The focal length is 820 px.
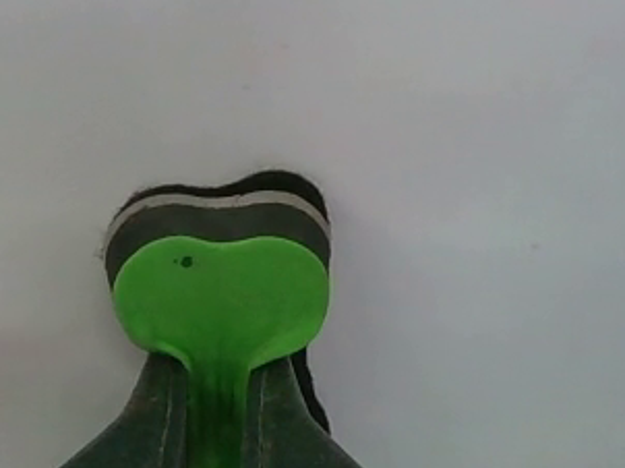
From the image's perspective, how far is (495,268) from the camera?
160mm

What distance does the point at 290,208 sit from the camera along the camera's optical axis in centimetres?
13.4

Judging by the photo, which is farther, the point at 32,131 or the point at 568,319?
the point at 568,319

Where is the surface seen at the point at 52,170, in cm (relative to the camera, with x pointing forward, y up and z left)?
(13.7, 1.1, 4.4)

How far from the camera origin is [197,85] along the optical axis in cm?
13.3

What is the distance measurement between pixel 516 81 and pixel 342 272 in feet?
0.148

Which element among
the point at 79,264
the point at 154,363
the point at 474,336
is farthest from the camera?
the point at 474,336

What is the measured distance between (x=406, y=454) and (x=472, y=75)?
83mm

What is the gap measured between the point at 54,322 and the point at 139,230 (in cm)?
3.7

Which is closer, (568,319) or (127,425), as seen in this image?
(127,425)

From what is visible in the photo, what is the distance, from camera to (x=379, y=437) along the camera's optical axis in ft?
0.566

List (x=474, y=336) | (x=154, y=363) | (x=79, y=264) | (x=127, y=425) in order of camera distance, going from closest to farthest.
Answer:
(x=127, y=425) → (x=154, y=363) → (x=79, y=264) → (x=474, y=336)

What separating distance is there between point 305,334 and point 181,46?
5.0 cm

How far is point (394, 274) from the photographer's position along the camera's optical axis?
155 millimetres

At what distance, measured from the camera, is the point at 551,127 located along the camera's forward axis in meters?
0.148

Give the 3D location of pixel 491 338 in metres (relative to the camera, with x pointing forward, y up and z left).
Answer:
(0.169, -0.022, -0.037)

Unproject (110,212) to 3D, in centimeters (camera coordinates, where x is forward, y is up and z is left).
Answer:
(14.2, 0.4, 3.6)

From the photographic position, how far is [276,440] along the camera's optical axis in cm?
9.5

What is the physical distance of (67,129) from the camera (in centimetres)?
13.4

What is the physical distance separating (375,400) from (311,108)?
6.4 centimetres

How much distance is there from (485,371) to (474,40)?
71mm

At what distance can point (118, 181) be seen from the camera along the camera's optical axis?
13.9 cm

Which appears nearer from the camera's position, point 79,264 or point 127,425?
point 127,425
